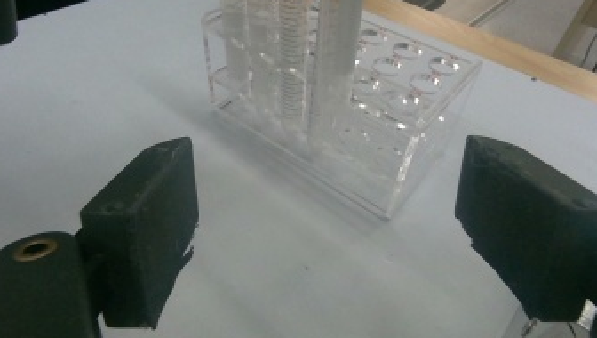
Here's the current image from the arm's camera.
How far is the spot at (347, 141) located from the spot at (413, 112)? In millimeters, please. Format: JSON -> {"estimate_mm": 44}
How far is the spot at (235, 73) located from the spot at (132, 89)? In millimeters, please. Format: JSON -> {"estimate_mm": 102}
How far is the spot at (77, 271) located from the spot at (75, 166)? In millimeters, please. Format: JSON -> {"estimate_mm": 216}
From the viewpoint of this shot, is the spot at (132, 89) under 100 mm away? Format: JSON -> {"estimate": false}
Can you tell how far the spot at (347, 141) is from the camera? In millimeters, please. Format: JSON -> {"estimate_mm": 222}
